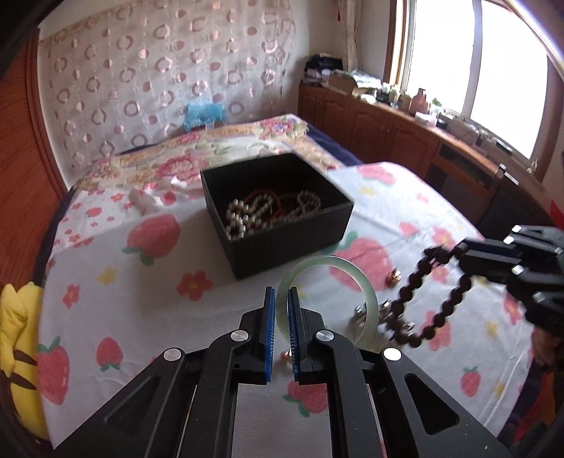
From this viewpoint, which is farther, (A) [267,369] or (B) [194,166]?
(B) [194,166]

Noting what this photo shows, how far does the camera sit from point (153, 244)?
0.746ft

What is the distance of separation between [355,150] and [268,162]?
154.6cm

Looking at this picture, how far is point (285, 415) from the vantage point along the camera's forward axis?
121 mm

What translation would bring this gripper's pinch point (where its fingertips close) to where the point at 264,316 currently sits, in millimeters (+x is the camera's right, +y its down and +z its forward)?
(-8, 0, -38)

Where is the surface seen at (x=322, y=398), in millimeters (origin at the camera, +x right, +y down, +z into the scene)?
(31, 122, 131)

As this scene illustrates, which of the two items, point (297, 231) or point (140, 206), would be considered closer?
point (297, 231)

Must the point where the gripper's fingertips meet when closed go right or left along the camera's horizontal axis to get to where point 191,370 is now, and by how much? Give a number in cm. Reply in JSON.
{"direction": "left", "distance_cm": 3.2}

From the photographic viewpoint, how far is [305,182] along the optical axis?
266mm

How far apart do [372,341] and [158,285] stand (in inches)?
8.31

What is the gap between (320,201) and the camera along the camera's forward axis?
0.818ft

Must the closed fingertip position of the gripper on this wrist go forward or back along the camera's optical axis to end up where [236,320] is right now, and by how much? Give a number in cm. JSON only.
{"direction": "forward", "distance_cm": 4.4}

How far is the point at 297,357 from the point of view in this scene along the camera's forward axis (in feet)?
0.234

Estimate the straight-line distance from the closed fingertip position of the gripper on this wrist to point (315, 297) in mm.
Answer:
73

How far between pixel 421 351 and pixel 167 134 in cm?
212.2

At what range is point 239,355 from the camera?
0.233 ft

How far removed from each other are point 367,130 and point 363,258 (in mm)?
1512

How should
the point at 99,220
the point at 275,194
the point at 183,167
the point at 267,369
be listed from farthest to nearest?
the point at 183,167 → the point at 99,220 → the point at 275,194 → the point at 267,369

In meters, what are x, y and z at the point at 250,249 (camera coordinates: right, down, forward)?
(-0.025, 0.008, 0.177)

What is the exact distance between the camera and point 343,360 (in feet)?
0.209

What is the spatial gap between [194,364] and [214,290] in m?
0.131

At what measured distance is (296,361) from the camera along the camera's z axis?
0.229ft

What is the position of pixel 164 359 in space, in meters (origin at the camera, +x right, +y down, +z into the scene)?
(-0.042, 0.043, 0.061)

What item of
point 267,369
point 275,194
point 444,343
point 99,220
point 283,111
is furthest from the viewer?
point 283,111

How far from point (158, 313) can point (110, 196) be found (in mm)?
861

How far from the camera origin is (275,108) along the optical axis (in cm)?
186.6

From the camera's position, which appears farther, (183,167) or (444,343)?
(183,167)
